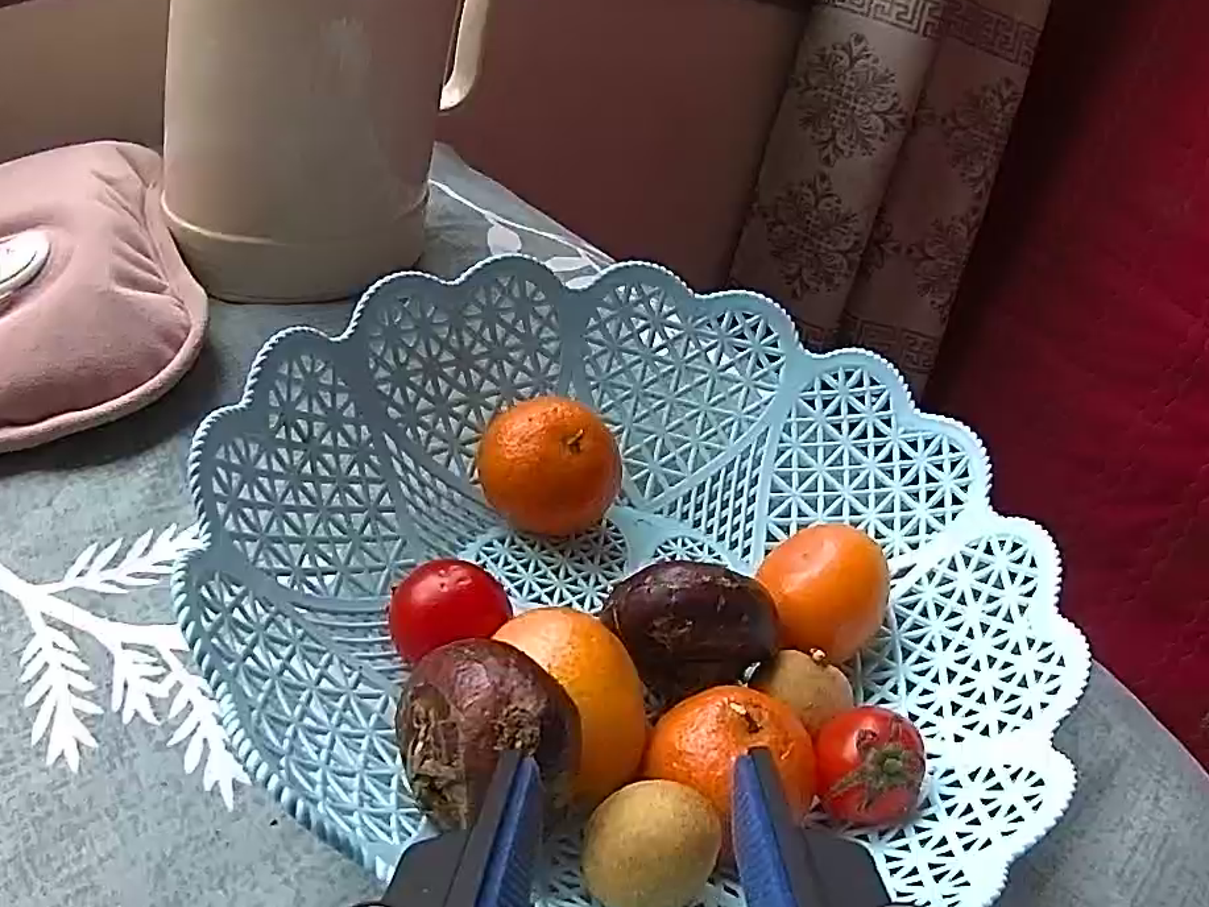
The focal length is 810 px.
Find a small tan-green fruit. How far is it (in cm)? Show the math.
Position in the image: (651, 847)
Edges: (585, 832), (715, 870)
Size in pixels = sqrt((715 - 585)^2 + (870 - 832)^2) = 135 px
Actual size ≈ 2.5 cm
Distance = focal length * actual size / size in pixels = 810 * 2.5 / 135 = 15.0 cm
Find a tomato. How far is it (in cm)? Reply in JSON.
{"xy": [872, 765], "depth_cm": 16.4}
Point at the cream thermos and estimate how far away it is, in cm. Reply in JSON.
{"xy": [322, 27], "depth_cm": 23.0}
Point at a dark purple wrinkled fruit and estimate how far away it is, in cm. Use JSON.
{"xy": [473, 725], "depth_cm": 13.4}
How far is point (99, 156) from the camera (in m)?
0.270
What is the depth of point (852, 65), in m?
0.683
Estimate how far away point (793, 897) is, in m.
0.086
